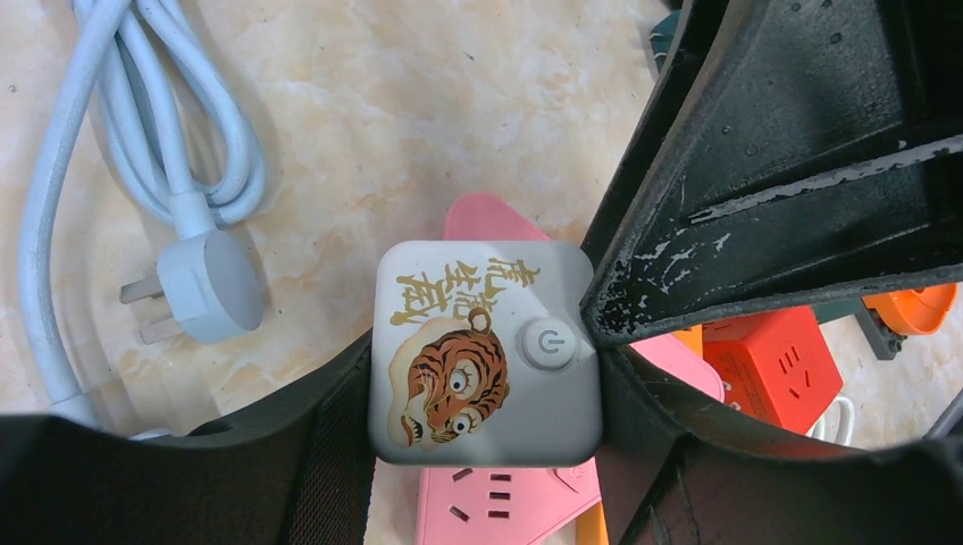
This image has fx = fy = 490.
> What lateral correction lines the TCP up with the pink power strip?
0.2 cm left.
